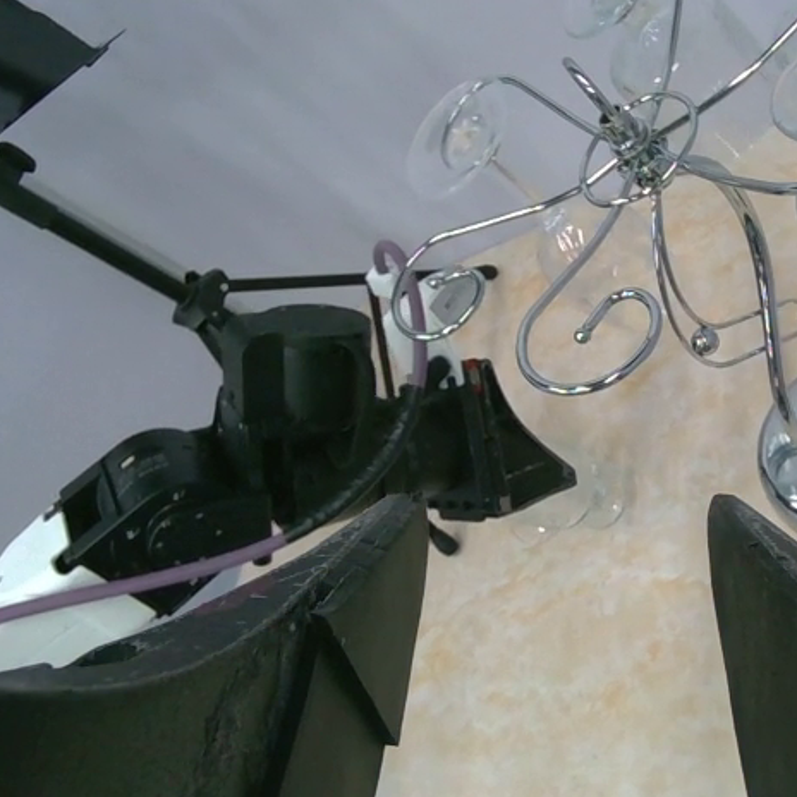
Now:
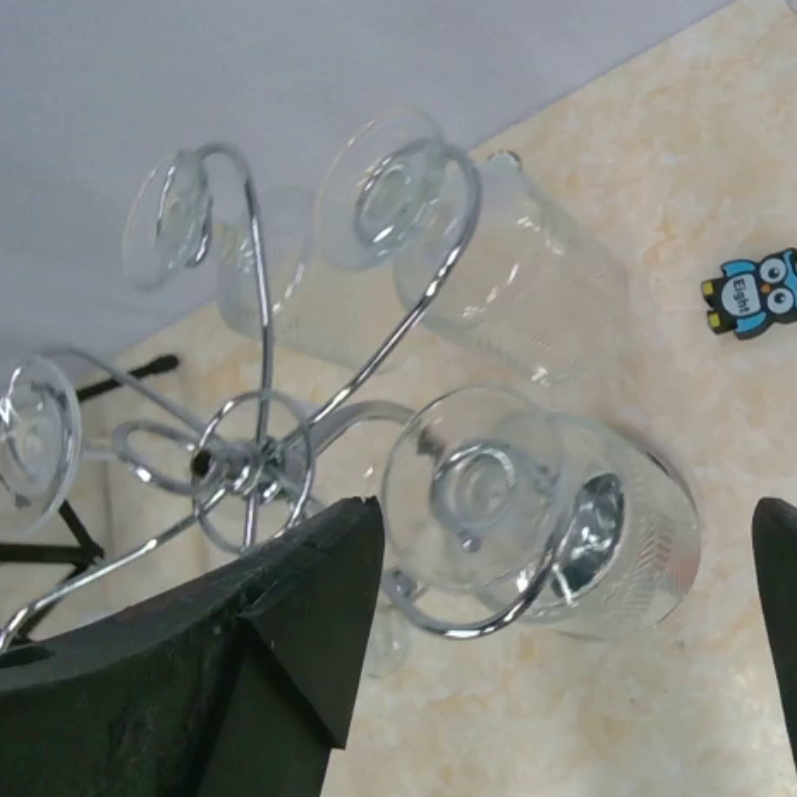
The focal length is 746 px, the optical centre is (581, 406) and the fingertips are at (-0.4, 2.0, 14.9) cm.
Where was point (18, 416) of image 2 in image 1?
[463, 121]
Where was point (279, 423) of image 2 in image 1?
[659, 124]
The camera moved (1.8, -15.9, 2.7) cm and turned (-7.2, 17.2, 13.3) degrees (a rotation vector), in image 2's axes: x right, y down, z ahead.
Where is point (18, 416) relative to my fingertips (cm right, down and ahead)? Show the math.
Match in image 1: (463, 121)
Lens distortion: small
Corrected for the turn = (463, 121) rotated by (7.2, -17.2, -13.3) degrees = (110, 36)
Shift in y = 36 − 416 = -380 px
Pixels from centre = 36 − 406 = -370 px
Depth = (focal length × move down − pixels from centre × move ahead) / shift = (746 × (-15.9) − (-370) × 2.7) / (-380) = (-11861.4 − (-999)) / (-380) = -10862.4 / (-380) = 28.6 cm
Right of the camera ≈ -21.9 cm
Down from the camera ≈ 0.4 cm
From the fingertips = (right, down, depth) − fingertips = (-21.9, 0.4, 28.6) − (-0.4, 2.0, 14.9) = (-21.5, -1.6, 13.7) cm
Between the fingers? no
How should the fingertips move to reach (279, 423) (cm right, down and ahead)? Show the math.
Match in image 1: (659, 124)
Lens distortion: small
Corrected for the turn = (659, 124) rotated by (7.2, -17.2, -13.3) degrees = (347, 17)
Shift in y = 17 − 423 = -406 px
Pixels from centre = 17 − 406 = -389 px
Depth = (focal length × move down − pixels from centre × move ahead) / shift = (746 × (-15.9) − (-389) × 2.7) / (-406) = (-11861.4 − (-1050.3)) / (-406) = -10811.1 / (-406) = 26.6 cm
Right of the camera = (x − centre x) × depth / focal length = (279 − 581) × 26.6 / 746 = -10.8 cm
Down from the camera = (y − centre y) × depth / focal length = (423 − 406) × 26.6 / 746 = 0.6 cm
From the fingertips = (right, down, depth) − fingertips = (-10.8, 0.6, 26.6) − (-0.4, 2.0, 14.9) = (-10.4, -1.4, 11.7) cm
Between the fingers? no
